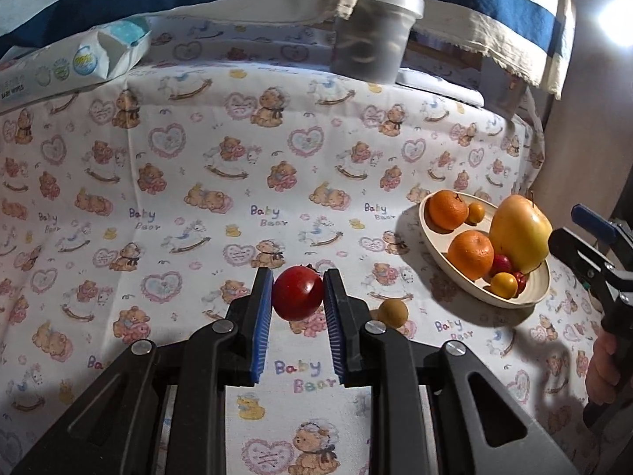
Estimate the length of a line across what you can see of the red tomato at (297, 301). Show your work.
Actual span: about 2.6 cm
Opposite edges: (296, 265), (298, 321)
Apparent span = sqrt((298 - 296)^2 + (321 - 265)^2) = 56 px
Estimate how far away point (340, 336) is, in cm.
7.8
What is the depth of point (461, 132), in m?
0.293
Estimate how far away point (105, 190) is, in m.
0.227
